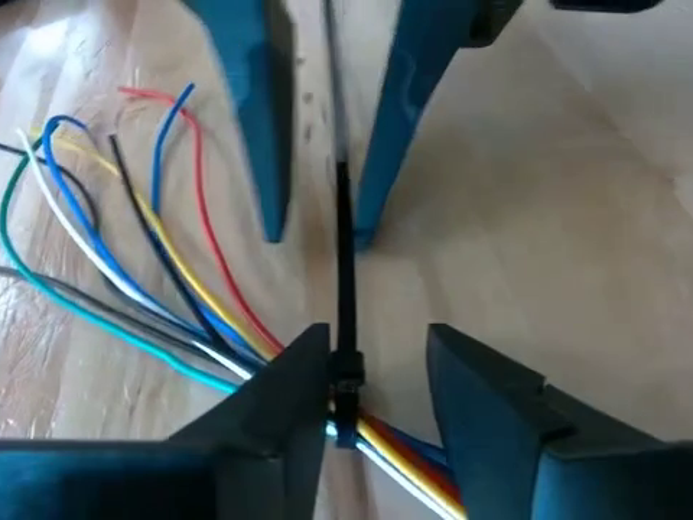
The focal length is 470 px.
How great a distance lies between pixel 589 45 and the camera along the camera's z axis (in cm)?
16.2

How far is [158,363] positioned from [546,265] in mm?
110

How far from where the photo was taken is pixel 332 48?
0.20m

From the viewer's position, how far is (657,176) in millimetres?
126

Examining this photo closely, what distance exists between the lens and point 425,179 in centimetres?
14.7

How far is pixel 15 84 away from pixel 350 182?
0.804ft

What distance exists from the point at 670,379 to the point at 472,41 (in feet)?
0.33

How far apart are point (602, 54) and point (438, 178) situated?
7.3 cm

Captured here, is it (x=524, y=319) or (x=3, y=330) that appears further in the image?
(x=3, y=330)

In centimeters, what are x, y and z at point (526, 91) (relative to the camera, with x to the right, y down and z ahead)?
(6.0, -5.6, 15.7)

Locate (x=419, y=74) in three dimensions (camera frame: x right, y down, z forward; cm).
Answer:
(1.8, -4.5, 11.5)

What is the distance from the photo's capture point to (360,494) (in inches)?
3.98

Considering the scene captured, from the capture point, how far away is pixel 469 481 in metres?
0.08

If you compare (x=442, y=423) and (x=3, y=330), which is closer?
(x=442, y=423)

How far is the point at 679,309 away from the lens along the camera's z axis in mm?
106

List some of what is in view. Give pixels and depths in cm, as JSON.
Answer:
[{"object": "black ziptie", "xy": [341, 247], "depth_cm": 13.7}]

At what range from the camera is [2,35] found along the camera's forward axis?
1.066 feet

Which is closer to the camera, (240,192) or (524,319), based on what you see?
(524,319)
